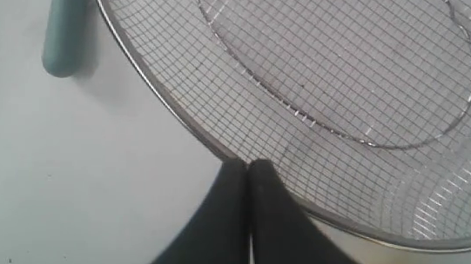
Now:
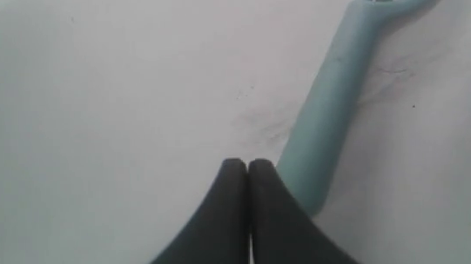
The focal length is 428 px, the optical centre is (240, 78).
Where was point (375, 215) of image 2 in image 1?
[128, 60]
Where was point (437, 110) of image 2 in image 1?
out of view
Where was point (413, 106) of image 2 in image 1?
out of view
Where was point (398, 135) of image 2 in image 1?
[128, 6]
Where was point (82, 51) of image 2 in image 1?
out of view
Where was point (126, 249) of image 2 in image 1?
out of view
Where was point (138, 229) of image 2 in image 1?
out of view
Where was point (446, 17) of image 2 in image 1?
out of view
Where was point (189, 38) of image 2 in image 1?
out of view
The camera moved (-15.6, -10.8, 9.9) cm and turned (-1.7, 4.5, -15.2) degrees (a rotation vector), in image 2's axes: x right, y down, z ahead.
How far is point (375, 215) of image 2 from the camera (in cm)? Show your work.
Same point in image 1: (128, 60)
Lens distortion: small
Corrected for the turn = (128, 60) rotated by (1.7, -4.5, 15.2) degrees = (102, 13)
Parallax in x = 102 - 375 = -273 px
Pixels from centre = 102 - 240 = -138 px
Depth = (focal length · move right - pixels from centre · move ahead) / parallax = (428 · (-15.6) - (-138) · 9.9) / (-273) = (-6676.8 - (-1366.2)) / (-273) = -5310.6 / (-273) = 19.5 cm
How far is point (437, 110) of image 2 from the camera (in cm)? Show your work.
Same point in image 1: out of view, so can't triangulate
Estimated depth ≈ 19.5 cm
